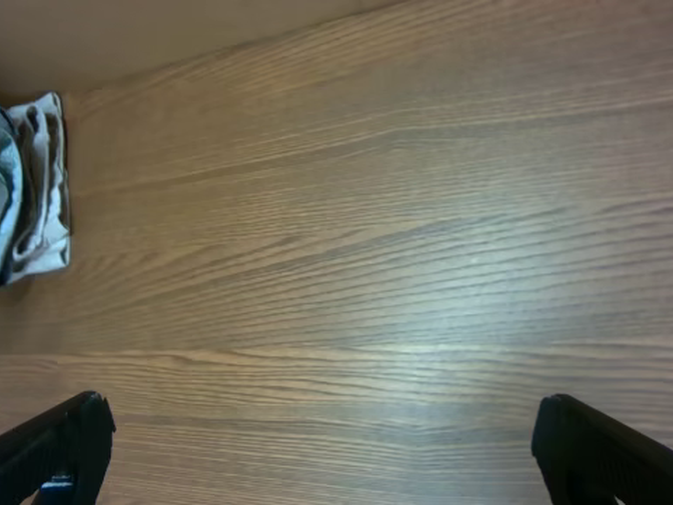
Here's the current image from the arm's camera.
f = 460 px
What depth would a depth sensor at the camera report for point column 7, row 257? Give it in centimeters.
approximately 55.5 centimetres

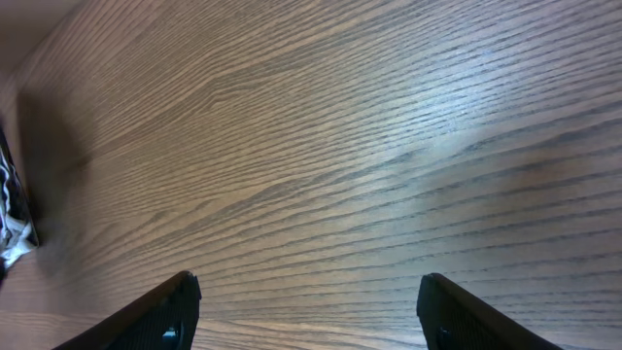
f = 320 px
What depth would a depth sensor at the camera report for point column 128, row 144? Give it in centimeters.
approximately 34.9 centimetres

